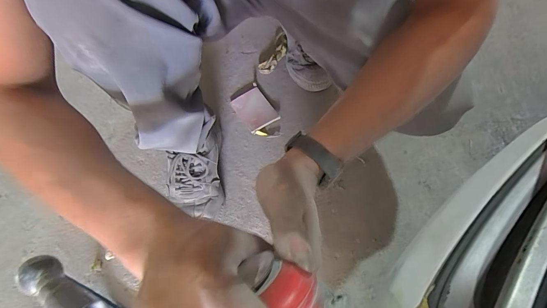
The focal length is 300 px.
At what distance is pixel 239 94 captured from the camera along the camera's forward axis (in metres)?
0.688

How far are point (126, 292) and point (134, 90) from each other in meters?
0.410

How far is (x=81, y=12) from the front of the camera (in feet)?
0.726

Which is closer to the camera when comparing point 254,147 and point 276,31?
point 254,147

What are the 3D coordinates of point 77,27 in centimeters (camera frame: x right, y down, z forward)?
(-14.9, -9.7, 23.0)

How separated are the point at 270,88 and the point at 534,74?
56.9cm

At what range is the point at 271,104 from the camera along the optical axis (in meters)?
0.665

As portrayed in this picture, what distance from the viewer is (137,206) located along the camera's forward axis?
0.241 m

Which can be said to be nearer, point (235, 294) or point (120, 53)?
point (235, 294)

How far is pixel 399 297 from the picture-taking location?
0.221 m

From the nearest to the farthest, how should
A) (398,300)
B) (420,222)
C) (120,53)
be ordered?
(398,300), (120,53), (420,222)

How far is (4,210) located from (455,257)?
78.9cm

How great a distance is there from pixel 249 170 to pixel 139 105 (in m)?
0.322

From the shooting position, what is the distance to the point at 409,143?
0.605 meters

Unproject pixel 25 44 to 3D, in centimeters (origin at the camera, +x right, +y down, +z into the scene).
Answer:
(-21.7, -9.6, 26.4)

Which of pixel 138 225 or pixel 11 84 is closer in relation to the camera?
pixel 138 225

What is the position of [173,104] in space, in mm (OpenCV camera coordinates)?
(-116, -58, 350)

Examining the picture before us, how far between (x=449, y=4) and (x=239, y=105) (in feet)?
1.537

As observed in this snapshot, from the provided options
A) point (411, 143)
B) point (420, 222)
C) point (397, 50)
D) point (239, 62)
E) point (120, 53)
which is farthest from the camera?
point (239, 62)

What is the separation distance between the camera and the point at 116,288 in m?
0.535

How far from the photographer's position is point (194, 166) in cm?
53.4

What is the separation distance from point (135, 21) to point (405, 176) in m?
0.524

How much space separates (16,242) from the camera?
1.915 ft
